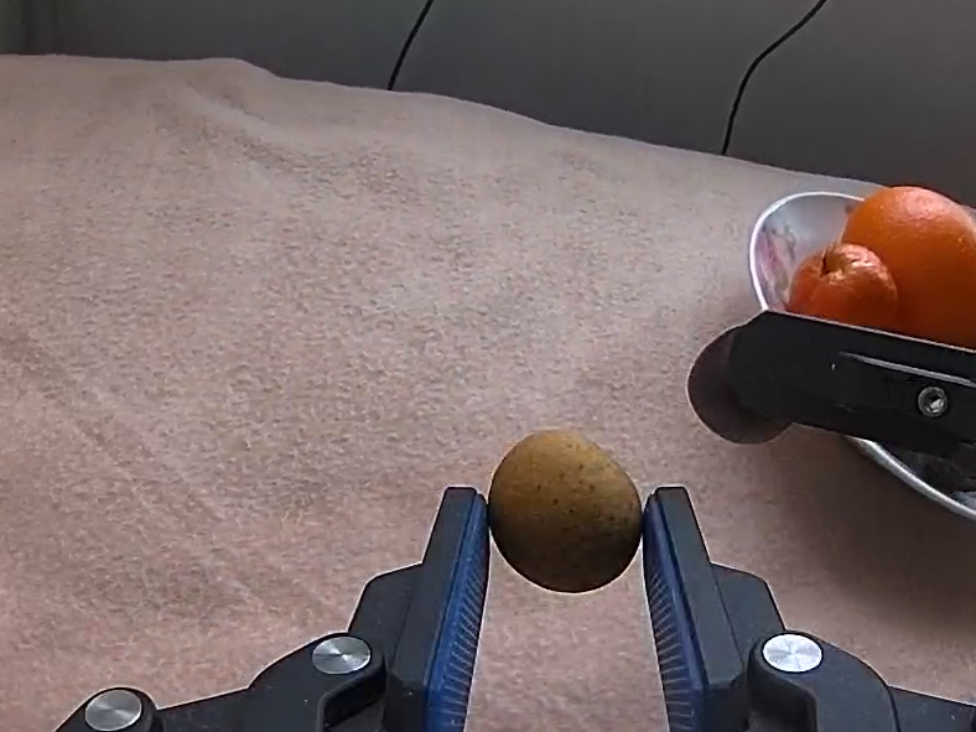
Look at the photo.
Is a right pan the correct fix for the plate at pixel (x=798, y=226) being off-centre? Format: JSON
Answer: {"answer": "yes"}
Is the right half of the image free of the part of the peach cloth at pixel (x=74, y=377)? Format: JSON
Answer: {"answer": "yes"}
